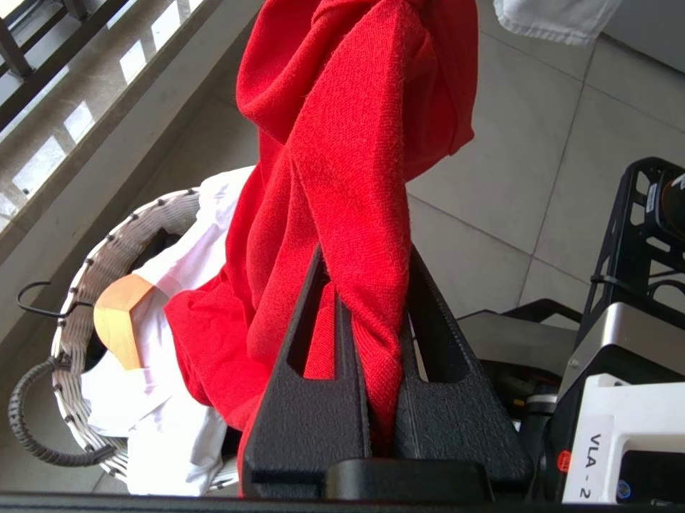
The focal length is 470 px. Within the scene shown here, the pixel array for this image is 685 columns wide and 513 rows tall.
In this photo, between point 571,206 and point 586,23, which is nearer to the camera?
point 586,23

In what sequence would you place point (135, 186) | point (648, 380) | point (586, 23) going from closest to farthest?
point (648, 380)
point (586, 23)
point (135, 186)

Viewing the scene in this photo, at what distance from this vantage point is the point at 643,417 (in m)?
0.413

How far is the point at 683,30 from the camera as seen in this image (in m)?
1.278

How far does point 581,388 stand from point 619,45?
1.324 meters

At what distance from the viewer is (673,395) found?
39.4cm

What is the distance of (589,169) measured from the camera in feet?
4.035

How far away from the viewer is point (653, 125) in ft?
4.366

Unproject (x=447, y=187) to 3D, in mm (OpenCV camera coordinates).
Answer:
(251, -167, 1124)

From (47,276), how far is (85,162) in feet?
0.727

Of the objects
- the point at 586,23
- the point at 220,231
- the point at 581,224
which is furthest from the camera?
the point at 581,224

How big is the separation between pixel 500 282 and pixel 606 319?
548 millimetres

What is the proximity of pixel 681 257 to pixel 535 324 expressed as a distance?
0.803 feet

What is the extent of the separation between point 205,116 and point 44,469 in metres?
0.778

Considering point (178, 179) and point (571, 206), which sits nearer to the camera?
point (178, 179)

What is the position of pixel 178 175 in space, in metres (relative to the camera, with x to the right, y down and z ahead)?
(-0.361, -0.177, 0.996)

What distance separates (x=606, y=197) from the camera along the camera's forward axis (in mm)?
1214

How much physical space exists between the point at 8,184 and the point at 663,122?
1577 millimetres

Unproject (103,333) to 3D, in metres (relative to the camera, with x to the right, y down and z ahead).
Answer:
(-0.288, 0.092, 0.541)

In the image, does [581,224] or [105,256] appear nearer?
[105,256]

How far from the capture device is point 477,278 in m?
1.056

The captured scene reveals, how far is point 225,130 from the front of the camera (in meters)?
1.058

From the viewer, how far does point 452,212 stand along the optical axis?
3.614 ft
